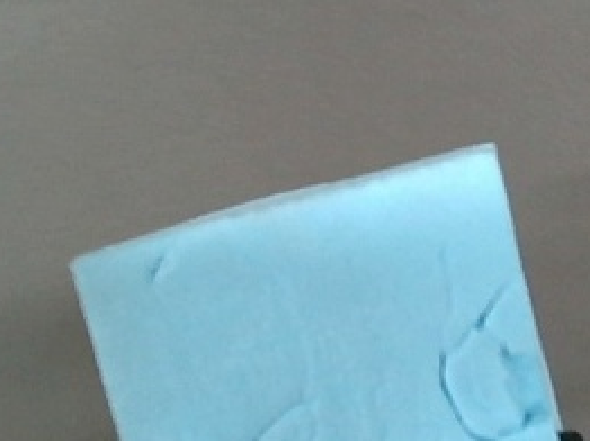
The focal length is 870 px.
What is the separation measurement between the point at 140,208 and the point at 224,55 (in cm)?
5.6

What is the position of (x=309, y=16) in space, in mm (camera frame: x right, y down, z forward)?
(5, -62, 266)

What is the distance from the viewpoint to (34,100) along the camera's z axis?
286 millimetres

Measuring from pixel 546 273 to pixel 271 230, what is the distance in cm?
17.6

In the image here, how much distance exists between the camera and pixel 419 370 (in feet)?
0.372

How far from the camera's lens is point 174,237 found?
117mm

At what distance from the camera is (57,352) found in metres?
0.303

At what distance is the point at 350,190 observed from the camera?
114 millimetres

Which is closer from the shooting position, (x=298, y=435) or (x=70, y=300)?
(x=298, y=435)

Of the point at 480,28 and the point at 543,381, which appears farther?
the point at 480,28

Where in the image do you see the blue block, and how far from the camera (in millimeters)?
(327, 401), 115 millimeters

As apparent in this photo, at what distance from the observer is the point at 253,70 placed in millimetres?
272

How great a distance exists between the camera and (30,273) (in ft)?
0.981

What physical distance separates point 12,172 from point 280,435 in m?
0.201

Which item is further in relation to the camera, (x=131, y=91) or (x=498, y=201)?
(x=131, y=91)

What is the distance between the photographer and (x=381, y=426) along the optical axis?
4.50 inches

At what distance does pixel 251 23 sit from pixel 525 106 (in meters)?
0.088

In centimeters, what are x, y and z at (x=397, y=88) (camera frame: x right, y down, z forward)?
(3.2, -4.1, 26.6)
